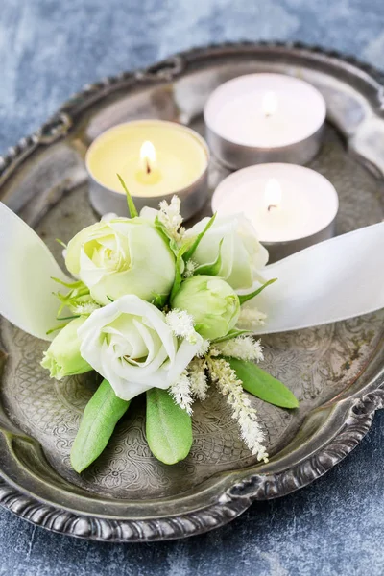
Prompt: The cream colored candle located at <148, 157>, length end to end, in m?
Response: 0.042m

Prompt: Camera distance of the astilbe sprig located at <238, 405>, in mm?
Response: 336mm

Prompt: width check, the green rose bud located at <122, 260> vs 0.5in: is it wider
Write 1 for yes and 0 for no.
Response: 1

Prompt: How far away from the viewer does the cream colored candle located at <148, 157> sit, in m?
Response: 0.420m

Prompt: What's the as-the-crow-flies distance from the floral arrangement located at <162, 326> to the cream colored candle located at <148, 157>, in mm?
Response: 106mm

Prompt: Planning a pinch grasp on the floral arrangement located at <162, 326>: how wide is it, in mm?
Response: 70mm

